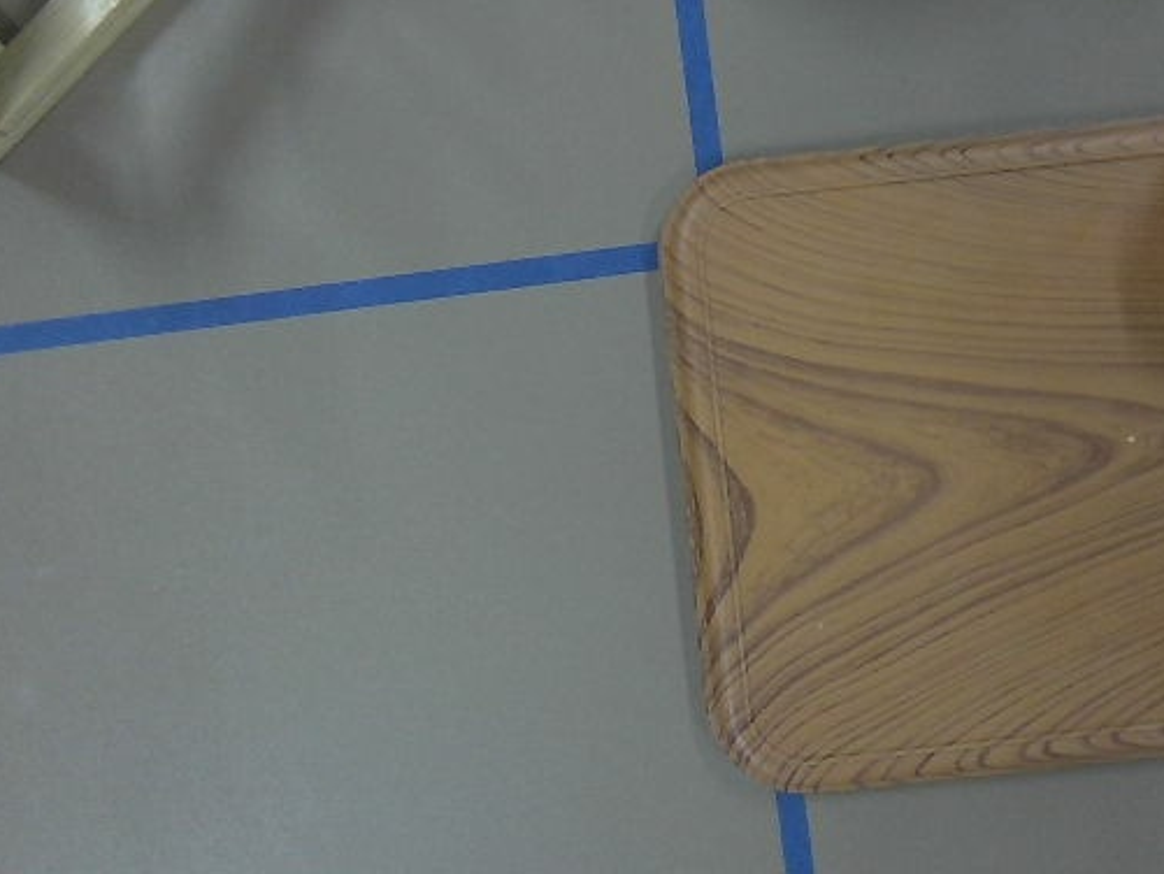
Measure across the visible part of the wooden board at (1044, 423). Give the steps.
Real size ≈ 21.3 cm
Edge pixels: (1016, 138), (1079, 760)
Size in the image = sqrt((1079 - 1016)^2 + (760 - 138)^2) = 625 px
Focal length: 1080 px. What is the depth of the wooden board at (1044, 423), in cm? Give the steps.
Depth = focal length * real size / size in the image = 1080 * 21.3 / 625 = 36.8 cm
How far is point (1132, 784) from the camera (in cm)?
37.5
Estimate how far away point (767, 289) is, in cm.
37.3
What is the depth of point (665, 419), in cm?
38.2
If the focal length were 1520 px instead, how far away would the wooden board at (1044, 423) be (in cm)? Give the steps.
Depth = focal length * real size / size in the image = 1520 * 21.3 / 625 = 51.8 cm
